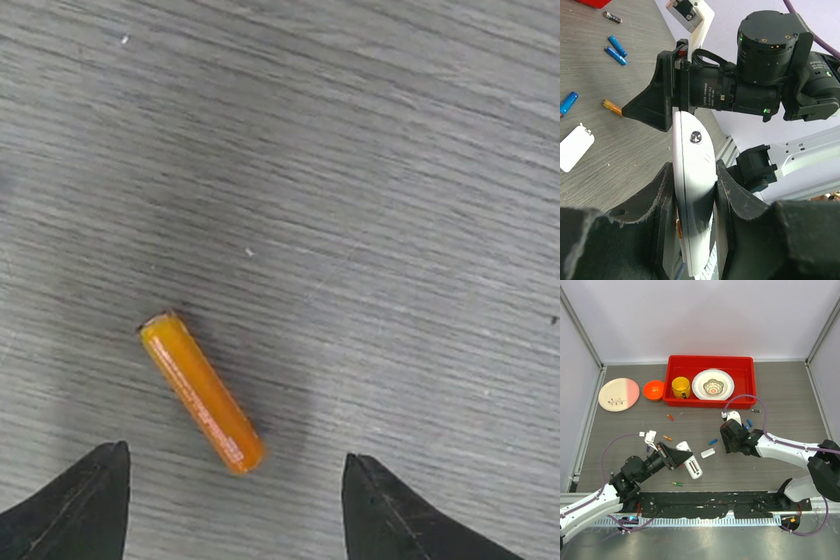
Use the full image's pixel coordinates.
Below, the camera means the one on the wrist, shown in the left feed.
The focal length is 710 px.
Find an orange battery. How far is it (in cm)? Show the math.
Position in the image: (199, 392)
Endpoints: (152, 318), (253, 468)
Size in pixels = √((253 − 152)² + (468 − 318)²) = 181 px
True size ≈ 4.2 cm
Depth = focal length × true size / size in pixels = 710 × 4.2 / 181 = 16.5 cm
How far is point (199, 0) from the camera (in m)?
0.15
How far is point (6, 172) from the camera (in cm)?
15.6
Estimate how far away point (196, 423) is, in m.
0.17
